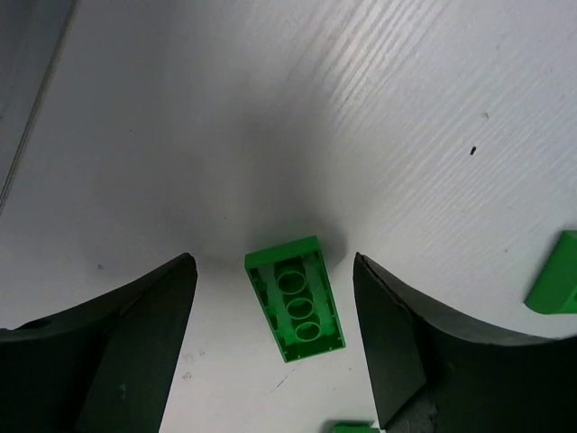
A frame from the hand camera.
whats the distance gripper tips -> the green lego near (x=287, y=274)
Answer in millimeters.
About 9 millimeters.
